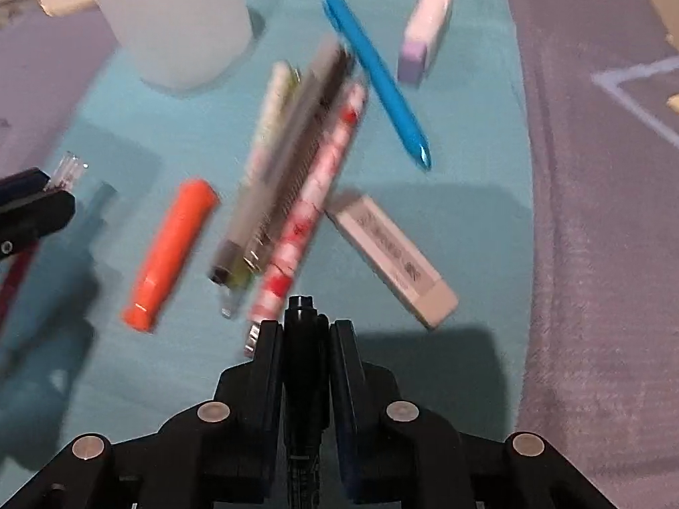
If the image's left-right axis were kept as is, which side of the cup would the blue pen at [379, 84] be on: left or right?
right

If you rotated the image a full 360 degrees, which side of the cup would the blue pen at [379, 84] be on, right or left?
right

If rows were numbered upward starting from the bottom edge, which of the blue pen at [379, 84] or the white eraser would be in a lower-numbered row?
the white eraser

